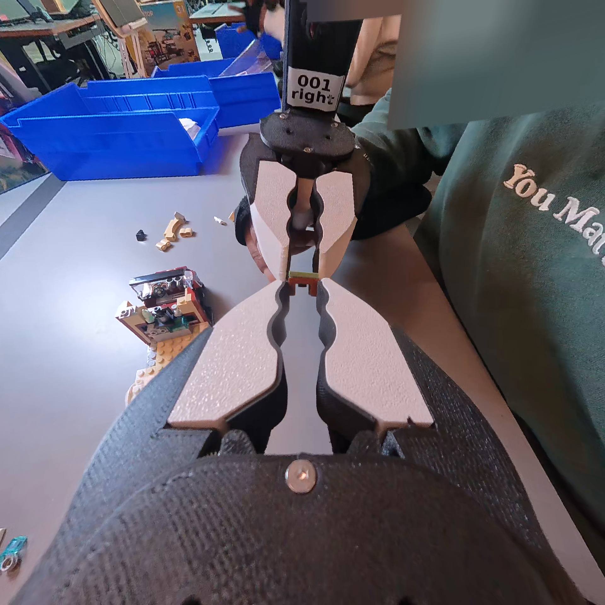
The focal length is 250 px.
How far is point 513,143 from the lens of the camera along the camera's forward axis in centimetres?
20.4

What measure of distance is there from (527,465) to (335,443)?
0.140 m

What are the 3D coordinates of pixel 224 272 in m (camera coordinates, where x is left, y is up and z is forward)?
(0.097, 0.038, 0.317)

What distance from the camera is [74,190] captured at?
1.492 ft

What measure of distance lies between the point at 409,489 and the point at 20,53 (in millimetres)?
3849

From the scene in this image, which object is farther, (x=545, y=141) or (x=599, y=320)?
(x=545, y=141)

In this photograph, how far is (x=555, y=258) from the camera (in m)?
0.176

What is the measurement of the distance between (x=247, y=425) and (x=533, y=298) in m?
0.228

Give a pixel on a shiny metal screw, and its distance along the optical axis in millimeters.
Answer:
(300,475), 52 millimeters

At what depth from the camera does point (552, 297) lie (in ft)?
0.585

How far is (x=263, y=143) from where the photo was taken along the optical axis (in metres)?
0.186

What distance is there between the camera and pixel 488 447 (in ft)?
0.192

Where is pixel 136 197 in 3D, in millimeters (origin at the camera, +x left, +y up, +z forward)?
(283, 179, 433)

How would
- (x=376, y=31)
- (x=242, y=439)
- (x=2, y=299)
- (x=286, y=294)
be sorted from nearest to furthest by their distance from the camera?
(x=242, y=439) < (x=286, y=294) < (x=2, y=299) < (x=376, y=31)

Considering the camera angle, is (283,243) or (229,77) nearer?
(283,243)

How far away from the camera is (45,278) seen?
323 millimetres

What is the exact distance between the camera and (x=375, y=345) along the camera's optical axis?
0.286 ft
